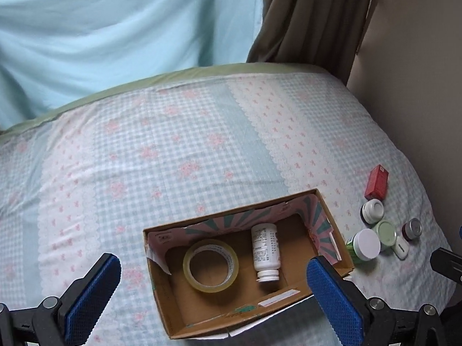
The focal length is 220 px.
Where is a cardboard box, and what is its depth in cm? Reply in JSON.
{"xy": [191, 313], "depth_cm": 34.9}
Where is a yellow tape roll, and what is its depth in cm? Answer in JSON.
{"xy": [207, 245], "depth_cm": 37.6}
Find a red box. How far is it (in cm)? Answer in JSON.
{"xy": [377, 186], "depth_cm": 44.7}
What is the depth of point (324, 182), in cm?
49.2
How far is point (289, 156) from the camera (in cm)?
52.0
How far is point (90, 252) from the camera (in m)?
0.391
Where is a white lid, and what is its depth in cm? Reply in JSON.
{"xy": [367, 243], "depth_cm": 37.2}
